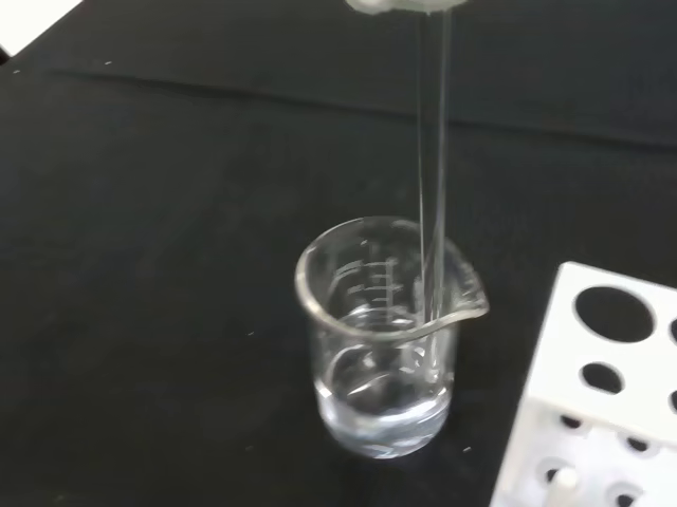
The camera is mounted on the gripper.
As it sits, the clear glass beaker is 10 cm tall.
